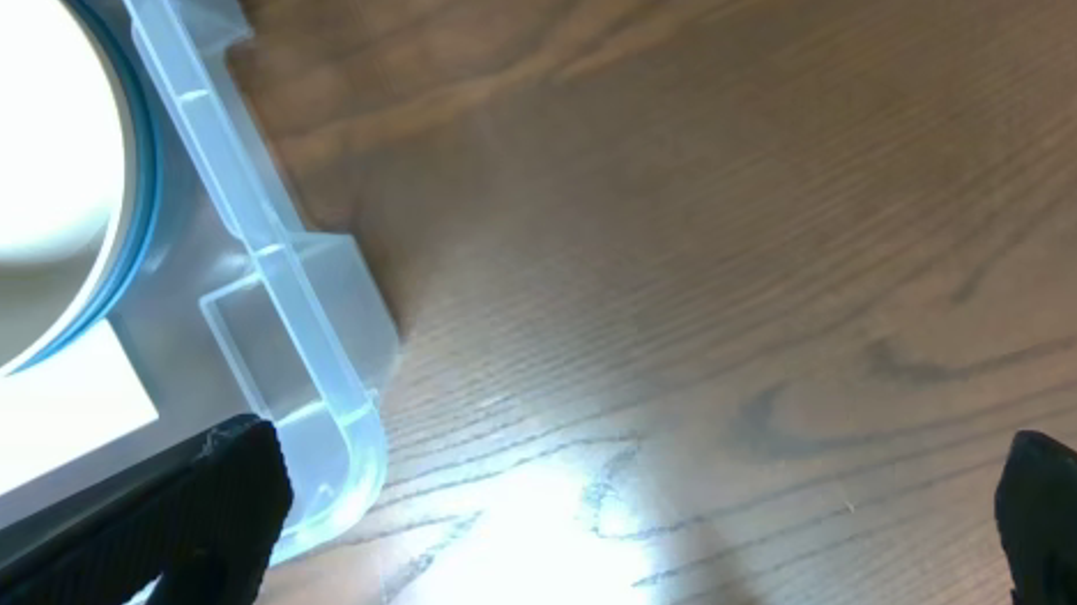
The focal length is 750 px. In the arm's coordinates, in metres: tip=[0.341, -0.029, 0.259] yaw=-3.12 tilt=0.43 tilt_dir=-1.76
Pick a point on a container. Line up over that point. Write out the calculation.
Container: at (251, 320)
Where the gripper would land: (582, 278)
Offset right in the picture ~ -0.152 m
Offset up in the picture ~ -0.019 m
Picture right, in the arm's axes = (cos(yaw), sin(yaw)) = (cos(-3.12), sin(-3.12)) = (-1.000, -0.022)
Picture up, in the arm's axes = (-sin(yaw), cos(yaw)) = (0.022, -1.000)
Move = offset right * picture right + offset up * picture up = -0.152 * (-1.000, -0.022) + (-0.019) * (0.022, -1.000) = (0.152, 0.022) m
Target = tip + move = (0.341, -0.029) + (0.152, 0.022) = (0.493, -0.007) m
Distance to move = sqrt(0.152**2 + 0.022**2) = 0.154 m
Lined up before moving (within 0.02 m)? 0.154 >= 0.02, so no
